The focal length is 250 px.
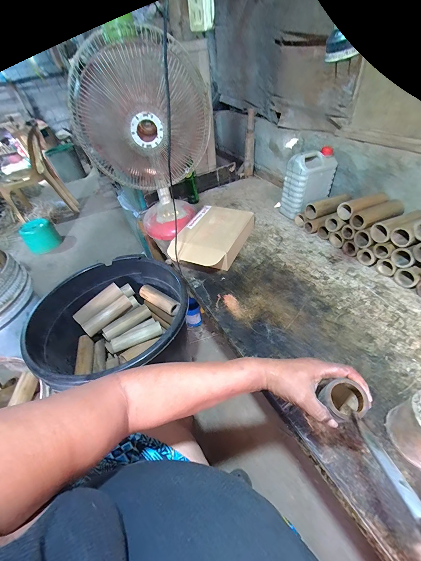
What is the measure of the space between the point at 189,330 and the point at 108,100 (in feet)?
3.320

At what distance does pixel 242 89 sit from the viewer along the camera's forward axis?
1386 mm

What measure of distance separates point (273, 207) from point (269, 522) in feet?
3.449

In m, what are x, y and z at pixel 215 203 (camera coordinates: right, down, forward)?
(0.022, -0.364, 1.192)

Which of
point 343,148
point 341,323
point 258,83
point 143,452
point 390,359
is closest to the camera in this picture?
point 143,452

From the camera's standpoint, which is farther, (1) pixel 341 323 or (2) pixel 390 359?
(1) pixel 341 323

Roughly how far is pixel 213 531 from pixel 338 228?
32.78 inches

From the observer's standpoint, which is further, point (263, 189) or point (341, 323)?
point (263, 189)

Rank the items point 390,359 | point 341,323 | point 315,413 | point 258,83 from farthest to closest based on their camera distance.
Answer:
point 258,83
point 341,323
point 390,359
point 315,413

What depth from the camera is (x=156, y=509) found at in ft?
0.896

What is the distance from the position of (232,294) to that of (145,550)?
0.569m

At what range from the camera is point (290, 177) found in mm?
943

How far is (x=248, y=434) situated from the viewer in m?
0.941

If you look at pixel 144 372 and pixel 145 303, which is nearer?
pixel 144 372

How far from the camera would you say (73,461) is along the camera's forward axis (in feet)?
0.817

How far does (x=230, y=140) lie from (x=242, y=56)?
1.333ft

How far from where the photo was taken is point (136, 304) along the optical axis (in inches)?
39.49

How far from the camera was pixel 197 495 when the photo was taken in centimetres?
29.3

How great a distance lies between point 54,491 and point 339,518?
2.971 feet

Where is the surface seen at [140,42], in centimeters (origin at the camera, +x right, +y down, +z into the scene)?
(-17.2, -58.4, 62.0)

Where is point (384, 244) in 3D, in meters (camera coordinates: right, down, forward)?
(0.502, -0.105, 0.731)

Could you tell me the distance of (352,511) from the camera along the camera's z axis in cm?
40.4

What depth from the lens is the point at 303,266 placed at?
81.2cm
